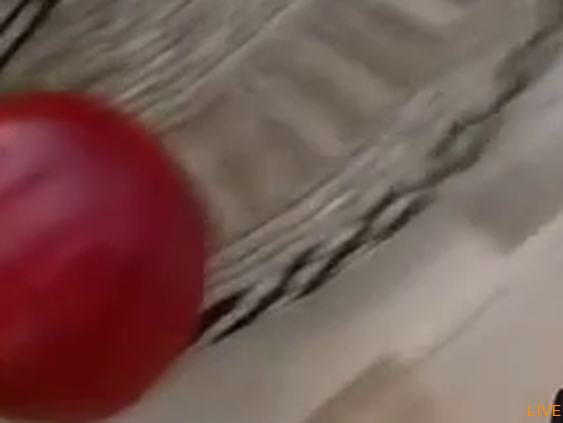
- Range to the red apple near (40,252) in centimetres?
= 17.8
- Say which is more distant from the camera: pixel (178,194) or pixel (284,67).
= pixel (284,67)
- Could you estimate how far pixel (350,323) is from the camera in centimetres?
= 23.9
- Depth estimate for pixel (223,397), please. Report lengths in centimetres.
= 24.1
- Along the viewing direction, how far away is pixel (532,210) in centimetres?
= 24.3
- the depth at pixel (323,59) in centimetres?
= 24.6
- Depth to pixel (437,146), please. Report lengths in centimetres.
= 24.2
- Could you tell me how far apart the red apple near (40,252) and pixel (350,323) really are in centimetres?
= 9.6
